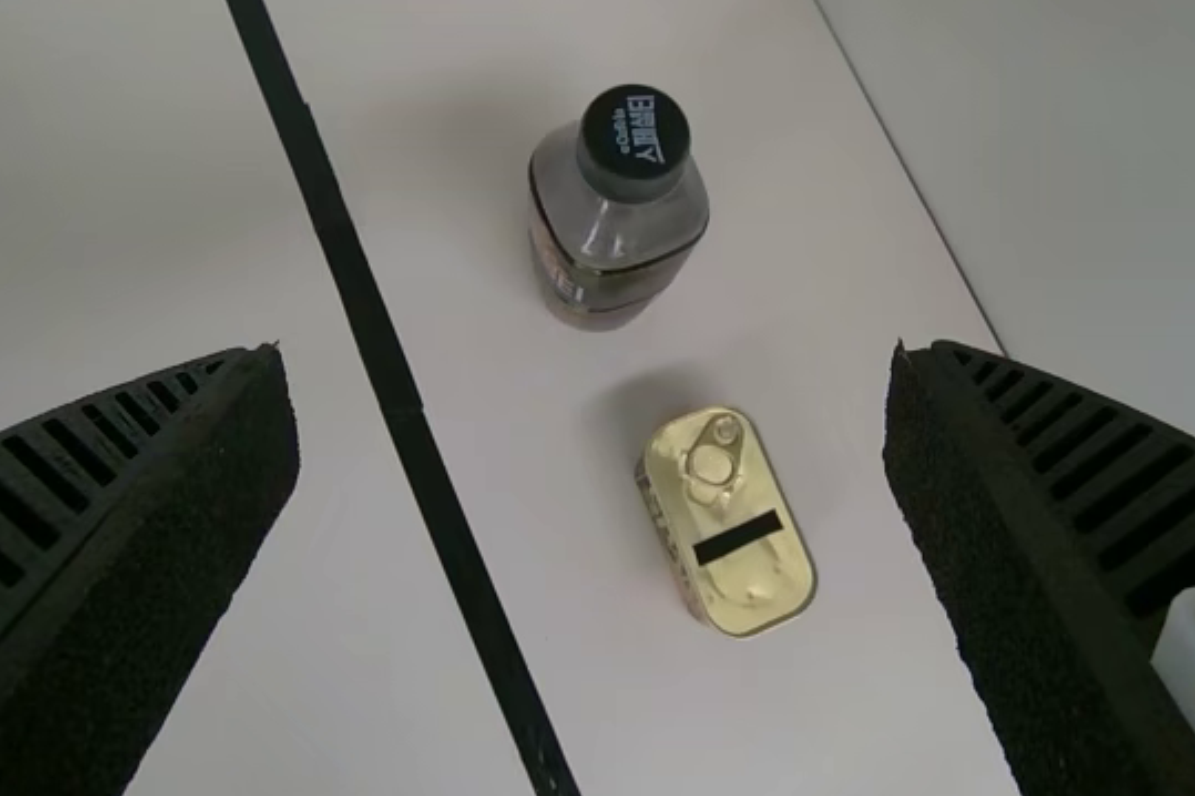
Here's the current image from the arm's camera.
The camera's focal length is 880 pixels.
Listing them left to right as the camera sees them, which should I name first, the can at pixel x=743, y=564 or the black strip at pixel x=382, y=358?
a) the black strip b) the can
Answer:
a) the black strip
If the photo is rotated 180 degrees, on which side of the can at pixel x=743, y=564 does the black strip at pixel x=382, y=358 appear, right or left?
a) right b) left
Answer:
a) right
